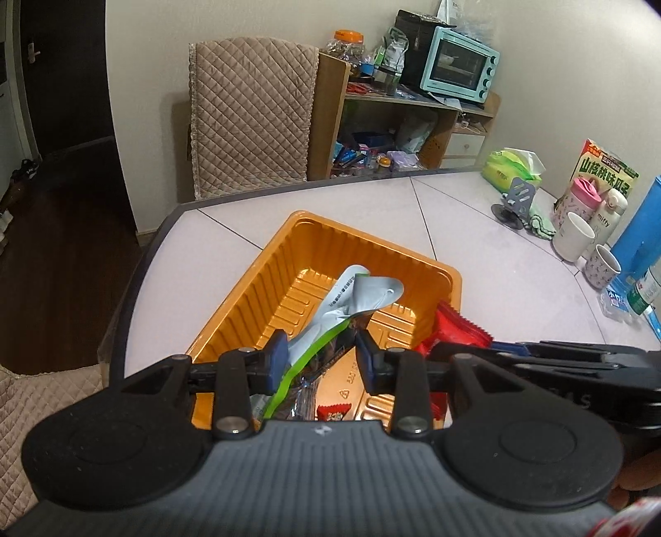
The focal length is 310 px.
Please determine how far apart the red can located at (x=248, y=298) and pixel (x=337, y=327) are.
I can't answer that: there isn't a red can in the photo.
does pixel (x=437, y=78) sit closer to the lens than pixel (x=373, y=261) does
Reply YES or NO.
NO
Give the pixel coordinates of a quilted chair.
(x=248, y=120)
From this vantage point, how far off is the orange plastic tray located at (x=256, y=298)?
0.297 meters
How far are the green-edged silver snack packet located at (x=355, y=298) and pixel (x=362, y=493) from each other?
0.114 meters
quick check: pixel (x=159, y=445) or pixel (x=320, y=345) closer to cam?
pixel (x=159, y=445)
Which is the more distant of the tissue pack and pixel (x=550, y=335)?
the tissue pack
